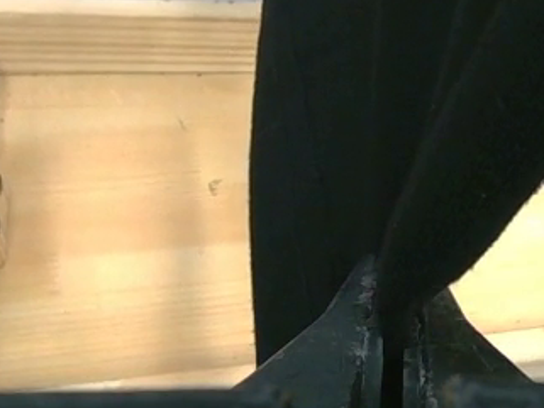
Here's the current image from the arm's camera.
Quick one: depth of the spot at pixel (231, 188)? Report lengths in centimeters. 42.2cm
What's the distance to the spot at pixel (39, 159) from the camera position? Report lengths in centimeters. 42.1cm
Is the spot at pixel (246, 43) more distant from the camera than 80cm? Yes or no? no
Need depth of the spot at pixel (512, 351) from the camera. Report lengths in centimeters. 33.0cm
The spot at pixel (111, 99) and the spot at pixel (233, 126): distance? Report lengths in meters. 0.071m
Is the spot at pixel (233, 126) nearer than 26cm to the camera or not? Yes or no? no
